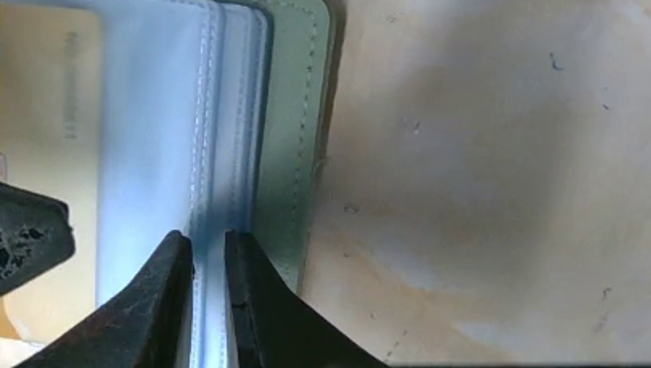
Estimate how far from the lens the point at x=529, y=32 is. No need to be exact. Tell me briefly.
The depth is 12 centimetres.

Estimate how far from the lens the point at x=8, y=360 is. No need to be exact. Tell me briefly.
The depth is 20 centimetres.

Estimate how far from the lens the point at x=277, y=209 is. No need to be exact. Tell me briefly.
The depth is 15 centimetres.

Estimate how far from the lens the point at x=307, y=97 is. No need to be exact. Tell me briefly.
The depth is 14 centimetres.

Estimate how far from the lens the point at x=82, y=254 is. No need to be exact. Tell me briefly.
The depth is 16 centimetres.

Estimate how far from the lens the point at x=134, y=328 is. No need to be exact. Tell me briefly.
The depth is 9 centimetres.

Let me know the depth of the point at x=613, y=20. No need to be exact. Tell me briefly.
The depth is 12 centimetres.

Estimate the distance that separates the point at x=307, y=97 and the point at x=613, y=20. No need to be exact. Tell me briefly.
I'd say 6 centimetres.

